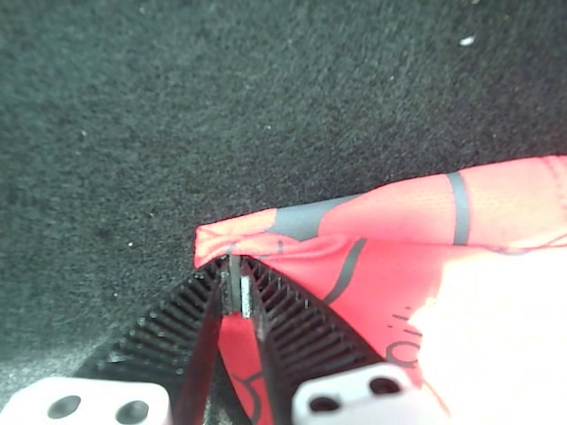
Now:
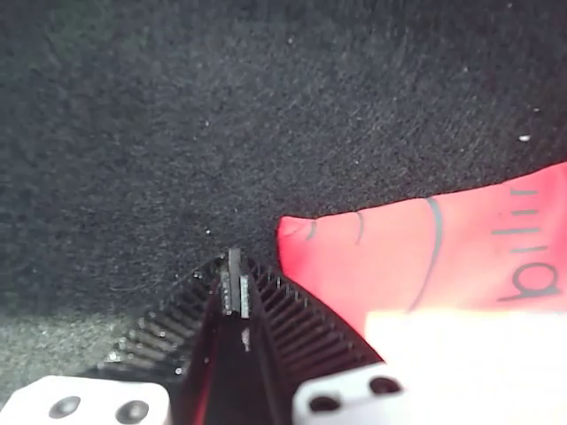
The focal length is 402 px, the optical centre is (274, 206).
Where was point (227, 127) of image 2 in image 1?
[107, 131]
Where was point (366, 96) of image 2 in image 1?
[254, 48]
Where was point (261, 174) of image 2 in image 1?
[166, 170]
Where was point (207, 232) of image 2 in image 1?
[130, 245]
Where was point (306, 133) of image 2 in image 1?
[198, 111]
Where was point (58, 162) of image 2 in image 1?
out of view
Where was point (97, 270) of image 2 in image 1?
[35, 309]
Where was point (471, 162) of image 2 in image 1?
[407, 89]
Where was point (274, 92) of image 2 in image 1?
[144, 77]
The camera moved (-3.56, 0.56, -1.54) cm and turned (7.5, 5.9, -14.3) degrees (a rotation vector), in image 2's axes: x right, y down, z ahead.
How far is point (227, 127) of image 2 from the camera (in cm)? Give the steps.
Match in image 1: (107, 131)
Lens distortion: small
Corrected for the turn = (107, 131) rotated by (-7.5, -5.9, 14.3) degrees = (79, 137)
Disparity in x = 79 − 227 = -148 px
Pixels from centre = 79 − 274 = -195 px
Depth = (focal length × move right − pixels from centre × move ahead) / disparity = (402 × (-3.56) − (-195) × (-1.54)) / (-148) = (-1431.12 − 300.3) / (-148) = -1731.42 / (-148) = 11.7 cm
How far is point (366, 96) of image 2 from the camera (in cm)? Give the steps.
Match in image 1: (254, 48)
Lens distortion: small
Corrected for the turn = (254, 48) rotated by (-7.5, -5.9, 14.3) degrees = (246, 100)
Disparity in x = 246 − 366 = -120 px
Pixels from centre = 246 − 274 = -28 px
Depth = (focal length × move right − pixels from centre × move ahead) / disparity = (402 × (-3.56) − (-28) × (-1.54)) / (-120) = (-1431.12 − 43.12) / (-120) = -1474.24 / (-120) = 12.3 cm
